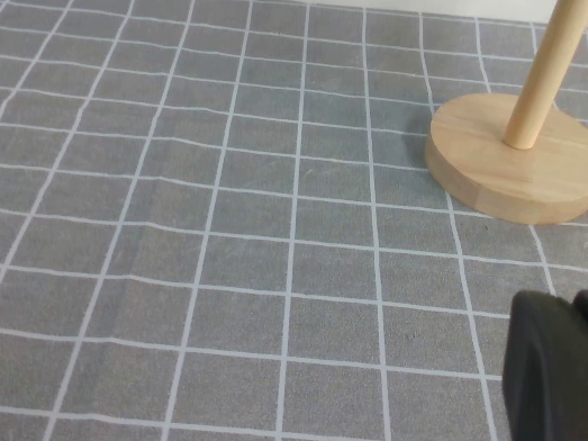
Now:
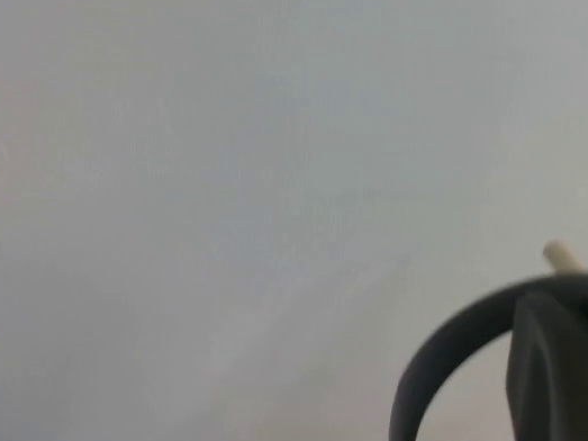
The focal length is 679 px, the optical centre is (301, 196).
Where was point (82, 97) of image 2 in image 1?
out of view
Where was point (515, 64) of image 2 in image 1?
out of view
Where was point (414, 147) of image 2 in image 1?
out of view
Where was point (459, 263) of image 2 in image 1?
out of view
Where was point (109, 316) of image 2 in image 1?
out of view
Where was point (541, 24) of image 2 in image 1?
out of view
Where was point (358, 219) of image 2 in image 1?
out of view
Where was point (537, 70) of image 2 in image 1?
out of view
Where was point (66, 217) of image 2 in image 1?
out of view
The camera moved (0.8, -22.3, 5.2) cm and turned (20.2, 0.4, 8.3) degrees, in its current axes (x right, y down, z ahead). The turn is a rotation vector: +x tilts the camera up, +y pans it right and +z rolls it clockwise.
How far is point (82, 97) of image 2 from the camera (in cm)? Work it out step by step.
In image 1: out of view, so can't triangulate
Depth ≈ 44.0 cm
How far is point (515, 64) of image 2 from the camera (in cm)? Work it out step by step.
In image 1: out of view, so can't triangulate
Depth ≈ 43.5 cm
